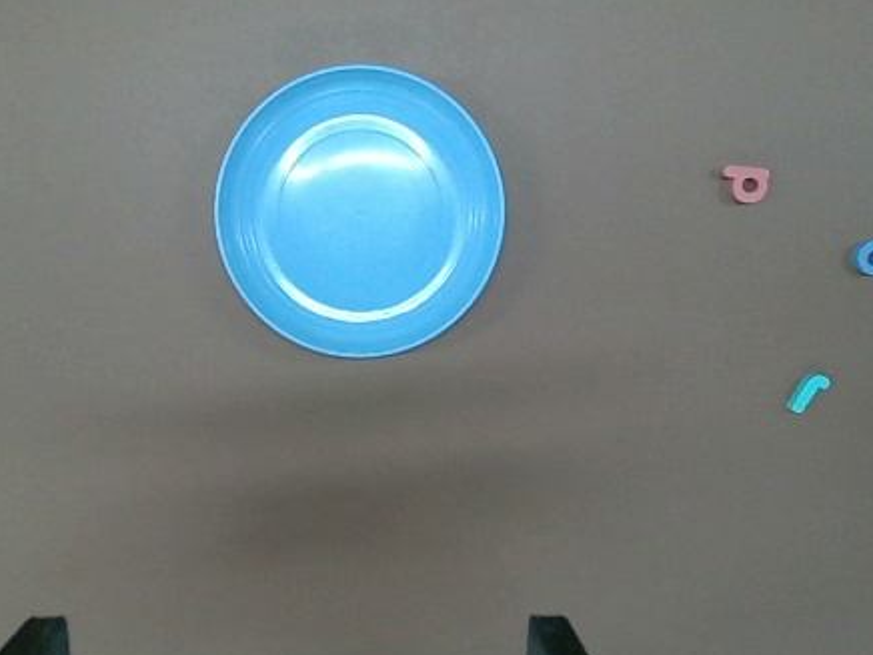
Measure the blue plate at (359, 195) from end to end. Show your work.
Real span: about 19.7 cm
Endpoints: (359, 67), (359, 357)
Apparent span = 357 - 67 = 290 px
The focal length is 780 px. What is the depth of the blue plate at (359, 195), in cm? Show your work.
Distance = focal length * real span / apparent span = 780 * 19.7 / 290 = 53.0 cm
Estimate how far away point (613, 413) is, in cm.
57.2
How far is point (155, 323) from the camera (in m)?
0.563
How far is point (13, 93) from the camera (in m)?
0.539
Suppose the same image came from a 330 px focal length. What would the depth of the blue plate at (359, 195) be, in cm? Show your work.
Distance = focal length * real span / apparent span = 330 * 19.7 / 290 = 22.4 cm
